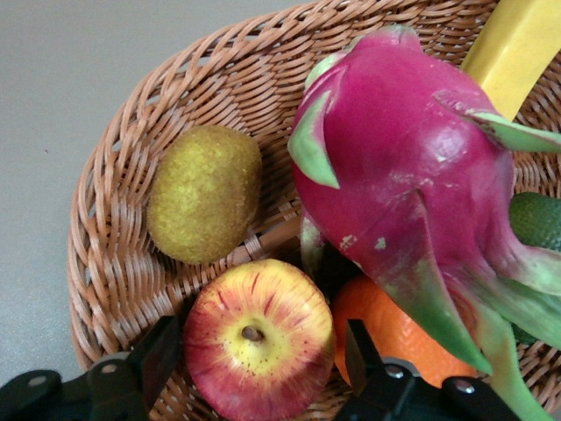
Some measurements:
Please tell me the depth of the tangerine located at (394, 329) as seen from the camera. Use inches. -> From the viewpoint of this photo, the tangerine located at (394, 329) is 6.0 in away.
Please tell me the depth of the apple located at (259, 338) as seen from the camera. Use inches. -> From the viewpoint of this photo, the apple located at (259, 338) is 5.9 in away.
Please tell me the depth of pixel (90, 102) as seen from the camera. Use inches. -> From the viewpoint of this photo, pixel (90, 102) is 8.2 in away.
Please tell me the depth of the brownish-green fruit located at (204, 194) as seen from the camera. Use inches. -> From the viewpoint of this photo, the brownish-green fruit located at (204, 194) is 5.8 in away.
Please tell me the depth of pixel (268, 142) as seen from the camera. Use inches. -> From the viewpoint of this photo, pixel (268, 142) is 8.5 in away.
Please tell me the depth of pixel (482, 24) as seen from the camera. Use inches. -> From the viewpoint of this photo, pixel (482, 24) is 8.4 in away.
